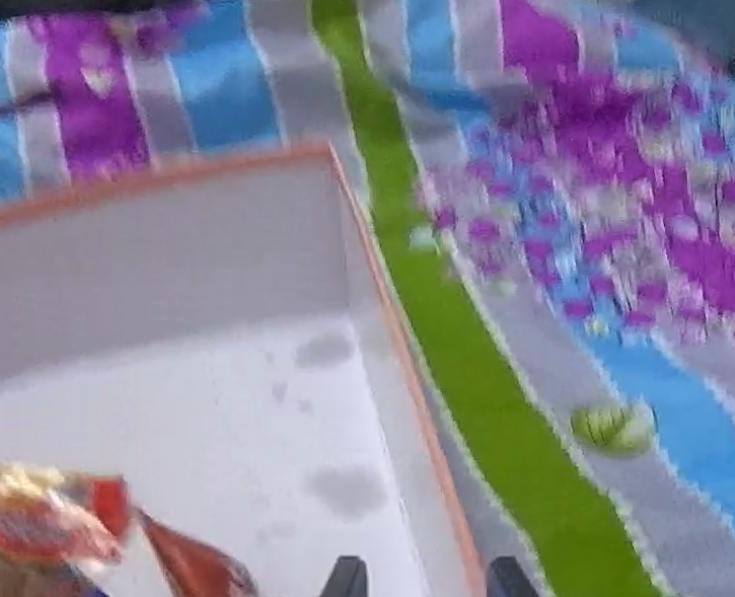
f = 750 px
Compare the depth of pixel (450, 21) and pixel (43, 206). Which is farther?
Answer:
pixel (450, 21)
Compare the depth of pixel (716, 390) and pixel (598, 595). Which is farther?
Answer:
pixel (716, 390)
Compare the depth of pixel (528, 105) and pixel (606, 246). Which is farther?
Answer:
pixel (528, 105)
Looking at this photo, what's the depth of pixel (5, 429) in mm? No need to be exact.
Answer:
~421 millimetres
